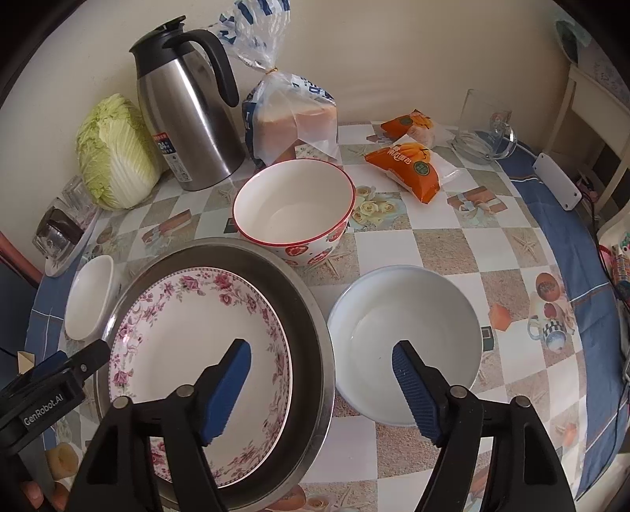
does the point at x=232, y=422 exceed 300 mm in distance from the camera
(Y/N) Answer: N.
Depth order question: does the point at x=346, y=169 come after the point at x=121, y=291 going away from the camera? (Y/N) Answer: Y.
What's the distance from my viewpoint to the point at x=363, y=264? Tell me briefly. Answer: Approximately 238 mm.
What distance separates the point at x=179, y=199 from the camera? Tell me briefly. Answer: Maybe 329 mm.
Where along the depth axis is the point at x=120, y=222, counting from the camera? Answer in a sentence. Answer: The point at x=120, y=222 sits about 327 mm away.
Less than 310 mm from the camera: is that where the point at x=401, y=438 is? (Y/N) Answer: Y.
